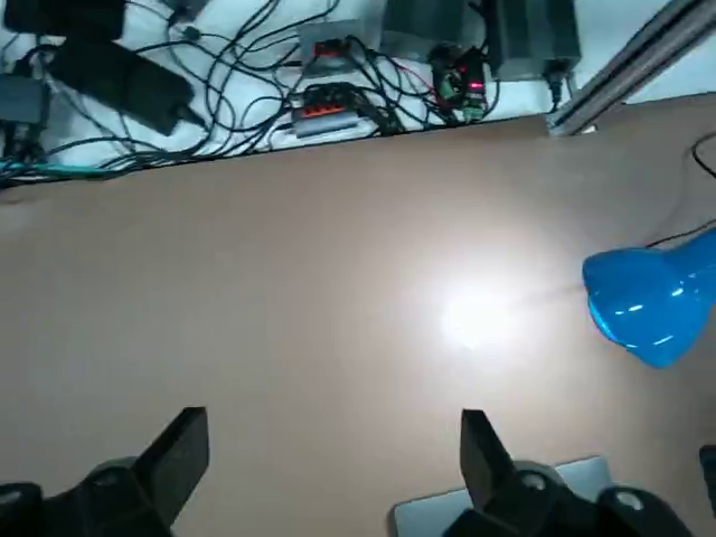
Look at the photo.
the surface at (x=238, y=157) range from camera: 63.1 centimetres.
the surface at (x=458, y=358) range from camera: 61.1 centimetres.
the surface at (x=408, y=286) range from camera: 62.0 centimetres.
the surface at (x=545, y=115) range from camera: 66.5 centimetres.
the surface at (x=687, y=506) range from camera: 60.4 centimetres.
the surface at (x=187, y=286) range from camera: 60.3 centimetres.
